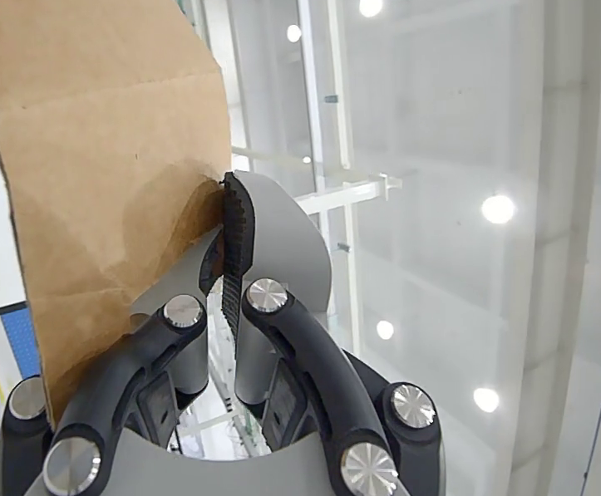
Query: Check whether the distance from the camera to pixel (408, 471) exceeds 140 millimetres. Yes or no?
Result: No.
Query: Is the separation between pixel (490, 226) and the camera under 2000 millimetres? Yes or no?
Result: No.
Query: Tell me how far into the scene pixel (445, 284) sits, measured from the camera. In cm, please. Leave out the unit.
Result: 447.3
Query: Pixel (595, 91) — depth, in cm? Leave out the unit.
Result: 295.9
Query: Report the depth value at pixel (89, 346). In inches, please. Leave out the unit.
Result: 3.0
